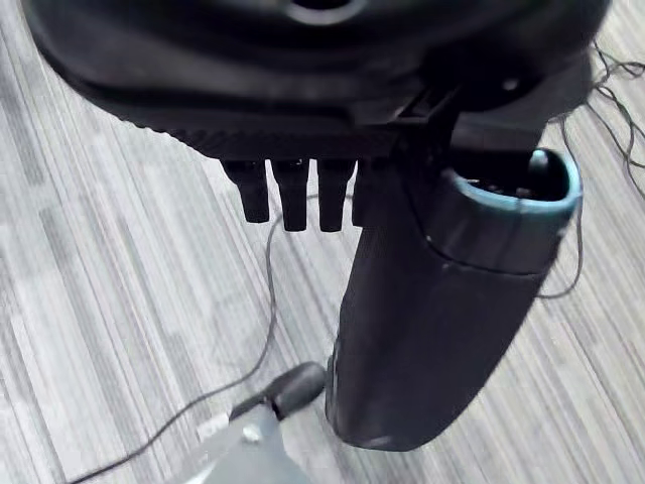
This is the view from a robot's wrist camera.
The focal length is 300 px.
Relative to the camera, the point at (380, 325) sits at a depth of 8.3 centimetres.
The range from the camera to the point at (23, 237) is 66.4 centimetres.
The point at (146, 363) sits 64.0 centimetres from the camera.
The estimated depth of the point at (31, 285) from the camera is 64.8 centimetres.
